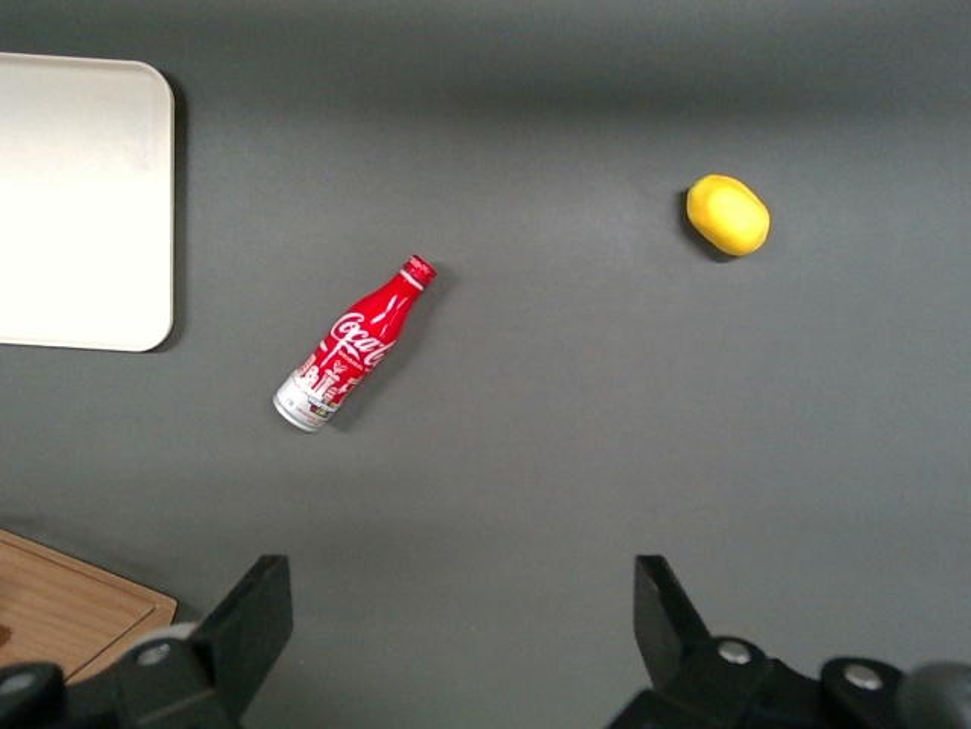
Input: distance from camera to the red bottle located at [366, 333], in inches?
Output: Looks like 20.9 in.
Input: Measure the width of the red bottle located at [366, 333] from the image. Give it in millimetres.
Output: It's about 52 mm across.
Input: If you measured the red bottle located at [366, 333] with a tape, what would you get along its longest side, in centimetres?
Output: I'd say 19.5 cm.
